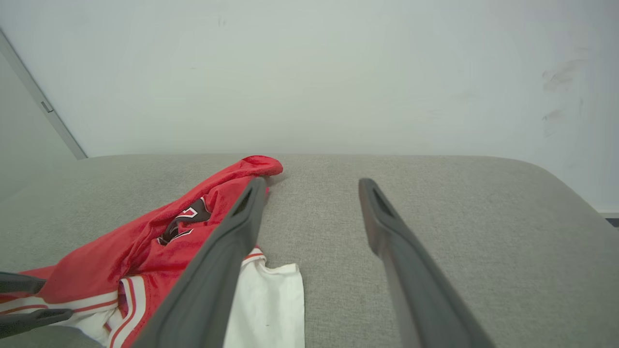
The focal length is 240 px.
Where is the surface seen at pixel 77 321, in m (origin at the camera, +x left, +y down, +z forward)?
(0.245, 0.159, 0.233)

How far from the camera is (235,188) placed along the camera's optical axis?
0.32 metres

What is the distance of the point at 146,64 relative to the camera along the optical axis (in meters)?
0.59

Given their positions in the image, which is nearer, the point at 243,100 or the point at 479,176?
the point at 479,176

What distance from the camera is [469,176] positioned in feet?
1.27

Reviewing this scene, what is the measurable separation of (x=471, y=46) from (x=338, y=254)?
50.5cm

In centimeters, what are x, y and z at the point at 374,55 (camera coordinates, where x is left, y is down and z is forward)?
(-14.1, -24.9, 51.1)

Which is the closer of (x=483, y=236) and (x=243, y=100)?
(x=483, y=236)

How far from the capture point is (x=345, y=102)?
22.55 inches

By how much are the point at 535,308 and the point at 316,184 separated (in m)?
0.29

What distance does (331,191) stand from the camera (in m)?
0.37

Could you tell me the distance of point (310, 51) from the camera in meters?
0.52

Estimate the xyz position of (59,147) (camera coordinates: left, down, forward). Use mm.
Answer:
(821, -76, 742)

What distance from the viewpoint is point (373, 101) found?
22.13 inches

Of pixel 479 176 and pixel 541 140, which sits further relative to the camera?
pixel 541 140

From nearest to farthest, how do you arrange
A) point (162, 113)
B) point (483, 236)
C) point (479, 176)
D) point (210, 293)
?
point (210, 293) < point (483, 236) < point (479, 176) < point (162, 113)

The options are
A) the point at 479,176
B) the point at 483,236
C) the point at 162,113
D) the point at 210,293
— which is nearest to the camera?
the point at 210,293

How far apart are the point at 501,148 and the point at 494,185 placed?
0.990 ft

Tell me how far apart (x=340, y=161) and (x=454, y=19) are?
1.182 feet

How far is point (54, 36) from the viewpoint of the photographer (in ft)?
1.91

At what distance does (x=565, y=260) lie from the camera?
0.825ft

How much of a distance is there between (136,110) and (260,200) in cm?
77.6

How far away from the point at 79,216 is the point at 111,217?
0.227 ft
